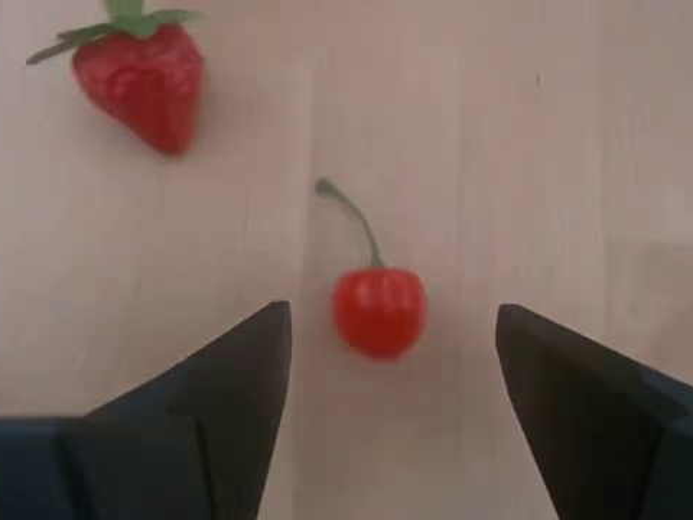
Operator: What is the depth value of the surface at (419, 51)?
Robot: 151 millimetres
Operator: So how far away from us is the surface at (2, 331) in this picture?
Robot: 128 millimetres
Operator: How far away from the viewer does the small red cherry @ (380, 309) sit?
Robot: 119 millimetres
